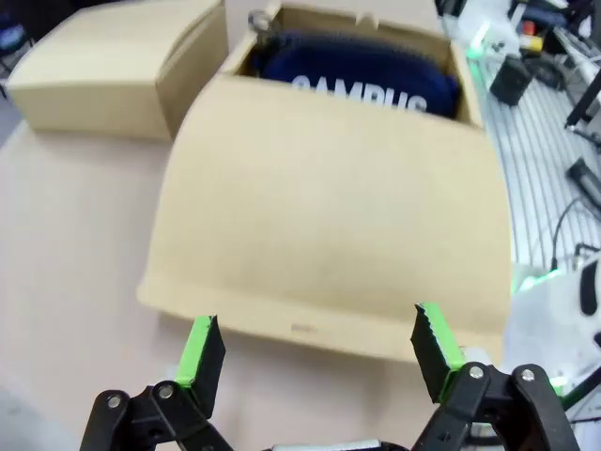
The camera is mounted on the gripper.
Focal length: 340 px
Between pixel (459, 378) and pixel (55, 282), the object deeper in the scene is pixel (55, 282).
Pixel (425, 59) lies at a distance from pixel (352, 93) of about 8.8 cm.
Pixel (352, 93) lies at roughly 33.6 cm from the camera.
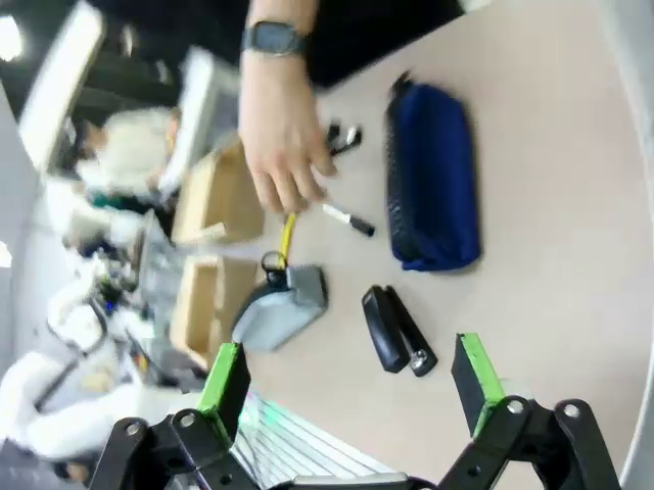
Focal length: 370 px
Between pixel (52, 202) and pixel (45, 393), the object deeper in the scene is pixel (52, 202).
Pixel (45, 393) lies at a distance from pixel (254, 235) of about 75.9 cm.
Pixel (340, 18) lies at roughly 54.0 cm from the camera.
